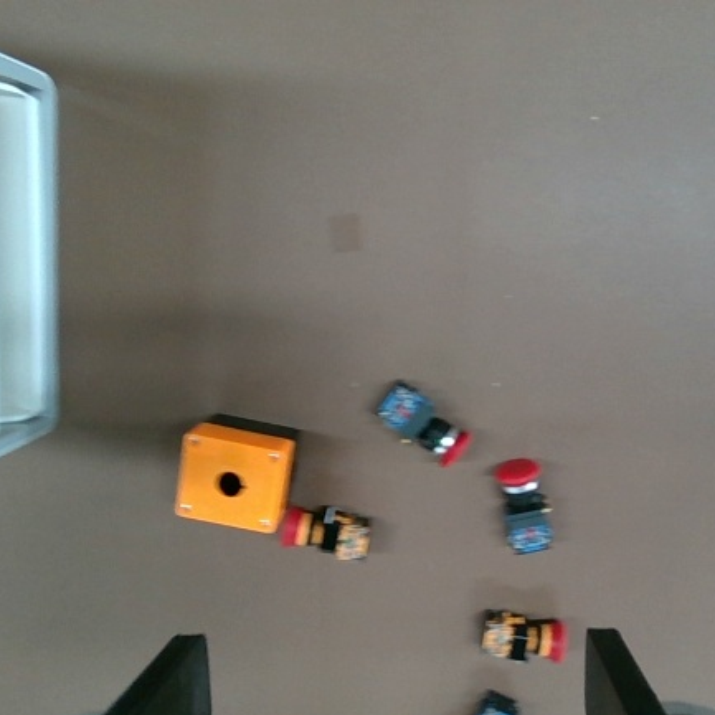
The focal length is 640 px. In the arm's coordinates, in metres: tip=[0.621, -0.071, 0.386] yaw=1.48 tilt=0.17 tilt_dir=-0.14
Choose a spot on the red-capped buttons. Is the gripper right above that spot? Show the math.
Red-capped buttons: pixel (524, 502)
Where the gripper would land: (432, 357)
Offset right in the image: about 0.078 m
Offset up in the image: about -0.124 m
Image right, in the arm's axes = (cos(yaw), sin(yaw)) = (cos(1.48), sin(1.48)) = (0.091, 0.996)
Image up, in the arm's axes = (-sin(yaw), cos(yaw)) = (-0.996, 0.091)
Move = offset right * image right + offset up * image up = 0.078 * (0.091, 0.996) + (-0.124) * (-0.996, 0.091) = (0.131, 0.066) m
Target = tip + move = (0.621, -0.071) + (0.131, 0.066) = (0.752, -0.005) m
Distance to move = sqrt(0.131^2 + 0.066^2) = 0.147 m
Lined up (within 0.02 m)? 0.147 >= 0.02, so no
